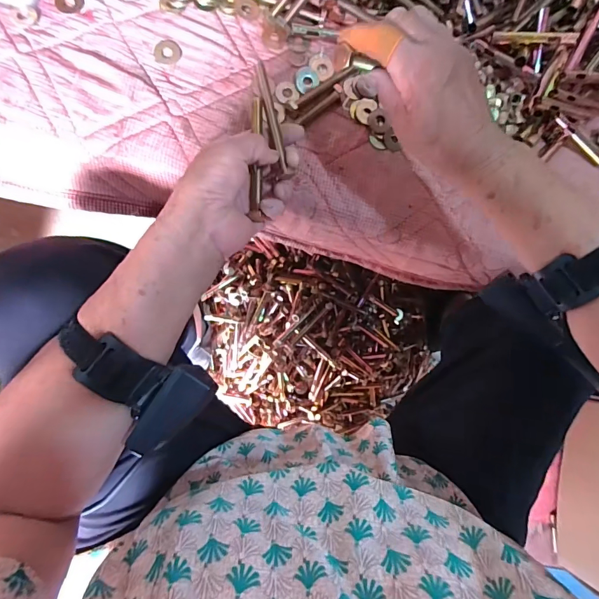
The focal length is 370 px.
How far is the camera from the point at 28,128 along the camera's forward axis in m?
0.338

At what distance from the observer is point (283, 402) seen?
73.5cm

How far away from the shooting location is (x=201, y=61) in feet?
1.209

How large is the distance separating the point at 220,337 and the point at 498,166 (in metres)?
0.621

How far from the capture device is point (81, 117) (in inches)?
13.53

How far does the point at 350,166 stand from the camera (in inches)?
15.15

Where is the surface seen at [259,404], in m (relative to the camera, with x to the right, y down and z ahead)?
(-0.080, 0.210, 0.750)

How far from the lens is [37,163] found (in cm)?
36.0

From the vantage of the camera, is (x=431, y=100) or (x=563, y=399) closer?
(x=431, y=100)

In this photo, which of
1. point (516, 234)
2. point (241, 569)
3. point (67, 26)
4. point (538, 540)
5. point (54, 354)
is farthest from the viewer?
point (538, 540)

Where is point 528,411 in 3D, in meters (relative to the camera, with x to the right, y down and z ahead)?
(0.256, 0.125, 0.419)

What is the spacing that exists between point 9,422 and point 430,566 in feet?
0.937

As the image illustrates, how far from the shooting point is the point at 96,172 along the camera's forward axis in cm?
36.4

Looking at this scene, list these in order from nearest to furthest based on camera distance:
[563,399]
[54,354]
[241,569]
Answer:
[241,569] < [54,354] < [563,399]

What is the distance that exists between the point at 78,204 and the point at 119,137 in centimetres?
9.5

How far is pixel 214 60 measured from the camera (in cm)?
37.2

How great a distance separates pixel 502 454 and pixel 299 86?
46.6 centimetres

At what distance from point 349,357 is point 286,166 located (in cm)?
40.3

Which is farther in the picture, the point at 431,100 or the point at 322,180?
the point at 322,180

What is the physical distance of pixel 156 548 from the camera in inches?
9.86

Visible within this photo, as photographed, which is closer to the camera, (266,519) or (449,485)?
(266,519)

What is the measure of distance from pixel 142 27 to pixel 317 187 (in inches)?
8.96

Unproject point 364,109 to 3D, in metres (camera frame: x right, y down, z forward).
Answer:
(0.068, -0.197, 0.388)
